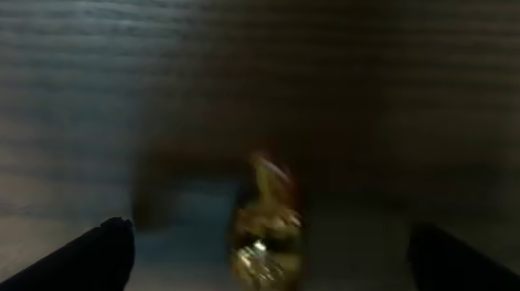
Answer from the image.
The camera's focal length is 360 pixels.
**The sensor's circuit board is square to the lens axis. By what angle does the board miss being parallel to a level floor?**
24°.

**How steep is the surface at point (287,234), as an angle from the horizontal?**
23°.

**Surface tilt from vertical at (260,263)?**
86°.

